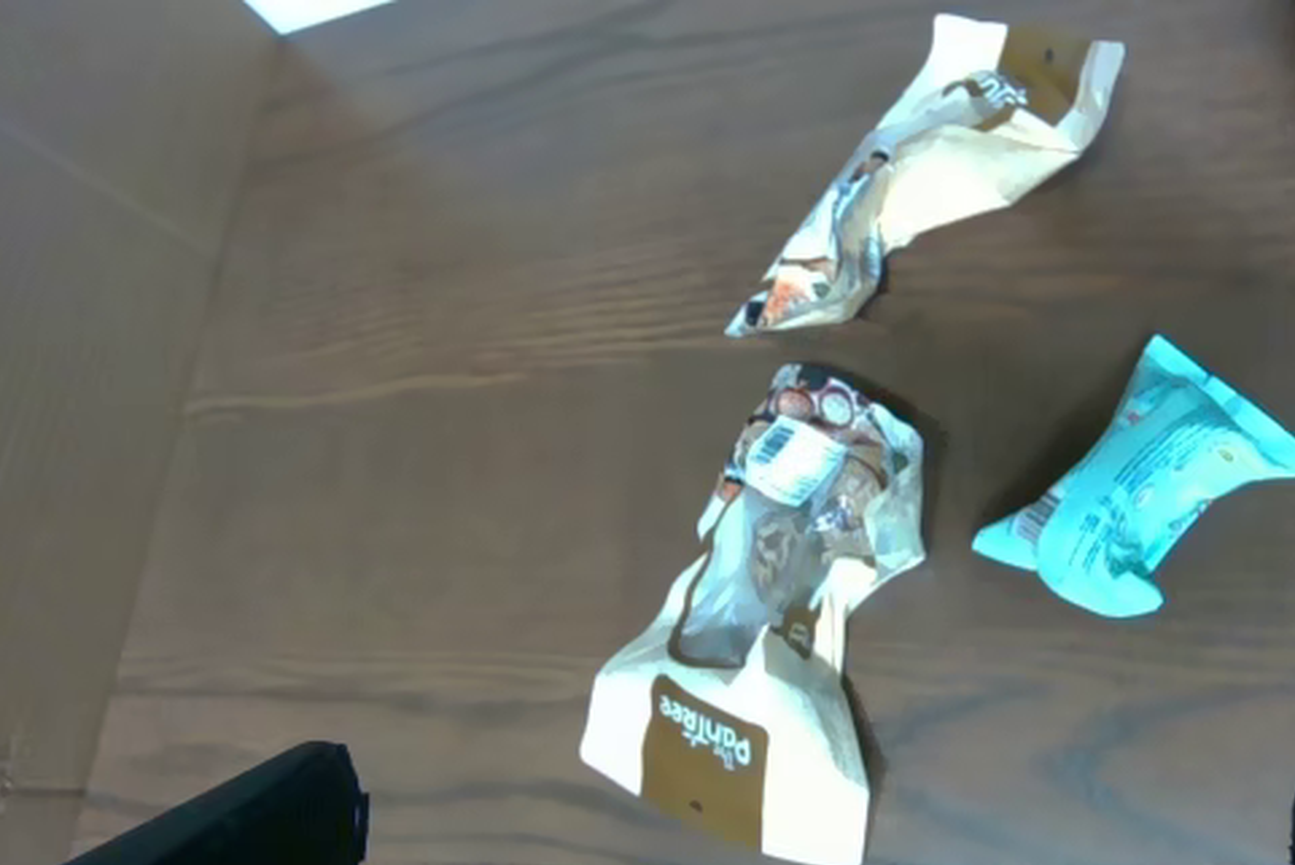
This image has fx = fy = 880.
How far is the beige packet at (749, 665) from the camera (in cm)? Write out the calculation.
Physical size ≈ 22.2 cm
Edges: (714, 833), (814, 367)
Size in pixels = sqrt((814 - 714)^2 + (833 - 367)^2) = 477 px
Distance from the camera = focal length * physical size / size in pixels = 880 * 22.2 / 477 = 41.0 cm
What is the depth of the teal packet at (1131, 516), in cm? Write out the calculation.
Physical size ≈ 11.2 cm
Edges: (1061, 595), (1237, 397)
Size in pixels = sqrt((1237 - 1061)^2 + (595 - 397)^2) = 265 px
Distance from the camera = focal length * physical size / size in pixels = 880 * 11.2 / 265 = 37.2 cm
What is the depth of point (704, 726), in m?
0.382
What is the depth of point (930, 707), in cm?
39.2
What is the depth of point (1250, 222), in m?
0.412
